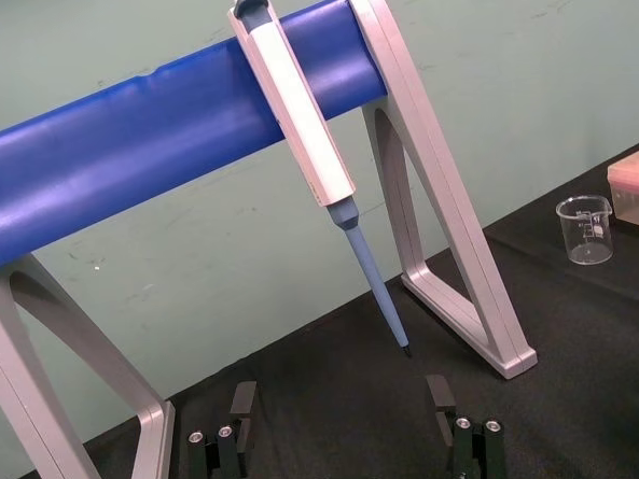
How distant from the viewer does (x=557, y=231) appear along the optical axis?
380mm

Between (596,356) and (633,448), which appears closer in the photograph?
(633,448)

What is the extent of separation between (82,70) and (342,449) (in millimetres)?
572

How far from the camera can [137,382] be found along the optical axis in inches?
14.46

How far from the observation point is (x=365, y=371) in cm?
33.8

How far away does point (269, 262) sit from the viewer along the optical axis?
703mm

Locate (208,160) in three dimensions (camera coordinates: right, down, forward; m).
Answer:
(-0.069, -0.049, 0.265)

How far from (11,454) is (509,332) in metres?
0.809

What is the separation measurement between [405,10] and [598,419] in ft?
2.044

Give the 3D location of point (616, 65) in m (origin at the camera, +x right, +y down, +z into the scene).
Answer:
(0.560, -0.329, 0.783)

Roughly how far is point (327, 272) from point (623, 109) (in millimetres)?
668

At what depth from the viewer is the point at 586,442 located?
0.711 ft

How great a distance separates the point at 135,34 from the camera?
1.886 ft

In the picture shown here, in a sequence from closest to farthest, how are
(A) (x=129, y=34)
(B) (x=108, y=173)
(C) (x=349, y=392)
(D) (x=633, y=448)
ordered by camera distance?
(D) (x=633, y=448) → (B) (x=108, y=173) → (C) (x=349, y=392) → (A) (x=129, y=34)

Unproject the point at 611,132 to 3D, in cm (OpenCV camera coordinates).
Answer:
(57.9, -21.2, 82.7)

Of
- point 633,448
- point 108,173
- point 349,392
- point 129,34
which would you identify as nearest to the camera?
point 633,448

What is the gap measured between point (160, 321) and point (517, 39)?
0.759 metres

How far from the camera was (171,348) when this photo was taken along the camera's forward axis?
2.300ft

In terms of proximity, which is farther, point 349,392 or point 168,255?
point 168,255

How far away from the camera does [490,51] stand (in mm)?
706

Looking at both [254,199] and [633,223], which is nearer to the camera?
[633,223]

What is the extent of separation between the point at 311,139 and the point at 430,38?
54.7 centimetres

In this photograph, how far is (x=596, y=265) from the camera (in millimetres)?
324
